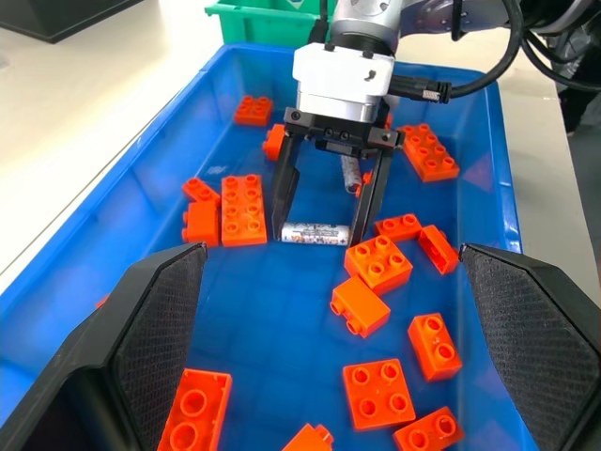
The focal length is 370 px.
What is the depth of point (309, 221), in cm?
26.5
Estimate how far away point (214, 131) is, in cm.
31.5
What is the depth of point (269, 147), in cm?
29.8
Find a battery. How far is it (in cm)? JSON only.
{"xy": [295, 232], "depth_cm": 24.7}
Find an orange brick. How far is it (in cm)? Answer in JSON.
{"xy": [378, 396], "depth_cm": 18.0}
